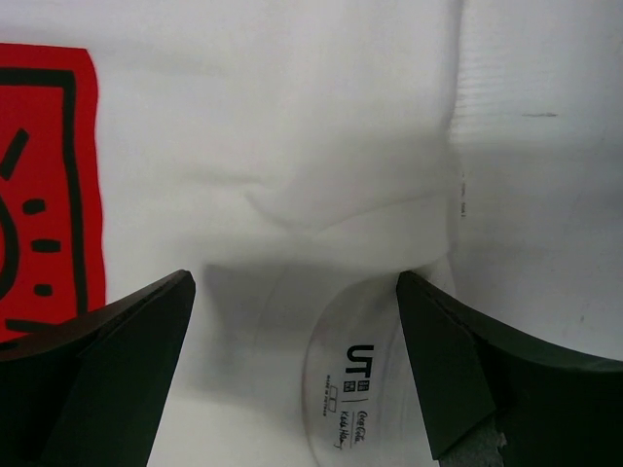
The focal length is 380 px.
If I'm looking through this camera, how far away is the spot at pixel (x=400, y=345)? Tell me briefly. Approximately 15.2 cm.
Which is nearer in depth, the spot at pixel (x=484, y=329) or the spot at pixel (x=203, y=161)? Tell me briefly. It's the spot at pixel (x=484, y=329).
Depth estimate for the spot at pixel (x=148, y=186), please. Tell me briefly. 15.6 cm or so.
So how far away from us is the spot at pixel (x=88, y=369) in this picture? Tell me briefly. About 8.0 cm from the camera.
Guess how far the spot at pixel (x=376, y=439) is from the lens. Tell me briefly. It's roughly 16.4 cm from the lens.
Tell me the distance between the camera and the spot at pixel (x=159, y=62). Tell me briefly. Somewhere near 14.4 cm.
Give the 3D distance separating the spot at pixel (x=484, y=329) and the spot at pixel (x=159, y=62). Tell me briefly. I'd say 14.3 cm.
